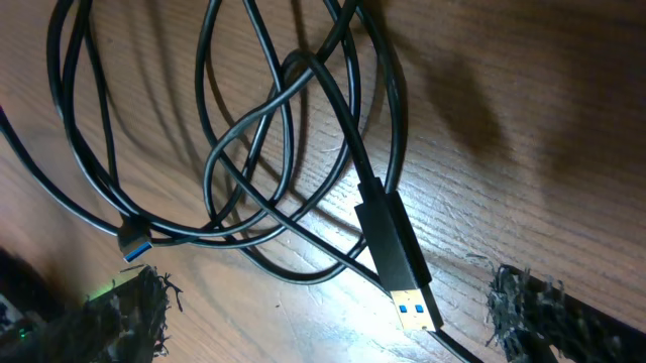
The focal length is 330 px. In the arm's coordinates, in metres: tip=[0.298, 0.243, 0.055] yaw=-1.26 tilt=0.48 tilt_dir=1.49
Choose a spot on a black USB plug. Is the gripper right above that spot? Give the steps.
Black USB plug: at (397, 255)
Spot straight below the gripper: (381, 224)
Error right in the image ≈ 0.016 m
Error up in the image ≈ 0.008 m (as if seen from straight overhead; perspective puts the point's pixel below the landing spot)
Image right, in the arm's axes = (cos(yaw), sin(yaw)) = (cos(-1.26), sin(-1.26)) = (0.306, -0.952)
Image up, in the arm's axes = (-sin(yaw), cos(yaw)) = (0.952, 0.306)
Move = error right × image right + error up × image up = 0.016 × (0.306, -0.952) + 0.008 × (0.952, 0.306) = (0.013, -0.013) m
Target = tip + move = (0.298, 0.243) + (0.013, -0.013) = (0.311, 0.230) m
Length of the move = √(0.013² + (-0.013)²) = 0.018 m
Lined up (within 0.02 m)? 0.018 < 0.02, so yes
